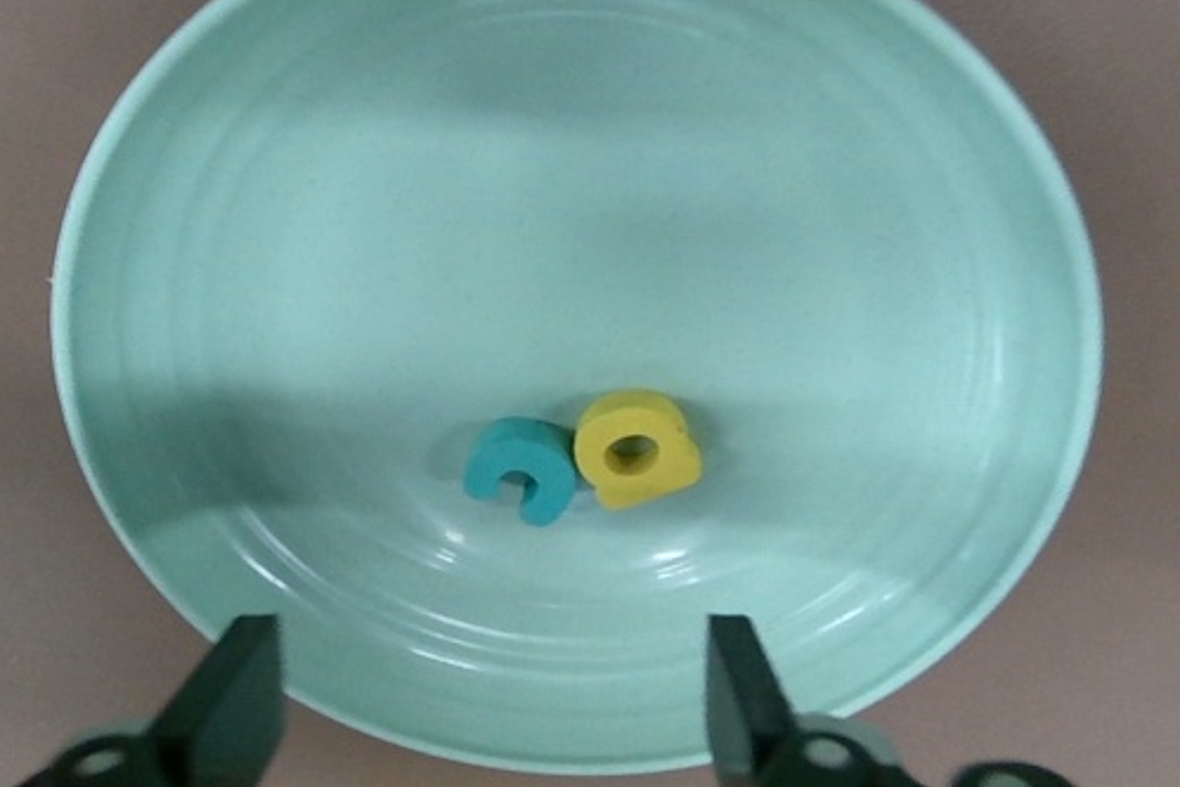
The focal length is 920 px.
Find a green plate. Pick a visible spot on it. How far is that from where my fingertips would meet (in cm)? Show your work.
Where the fingertips would meet: at (493, 649), depth ~ 16.4 cm
Green plate: at (568, 128), depth ~ 17.3 cm
Forward = object depth - fingertip depth = 17.3 - 16.4 = 0.9 cm
Right of the fingertips ~ 1.4 cm
Down from the fingertips ~ -9.5 cm
Straight-line distance = sqrt(forward**2 + right**2 + down**2) = sqrt(0.9**2 + 1.4**2 + (-9.5)**2) = 9.6 cm
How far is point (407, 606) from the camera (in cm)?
22.5
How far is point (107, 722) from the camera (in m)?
0.27
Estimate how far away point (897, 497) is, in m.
0.20
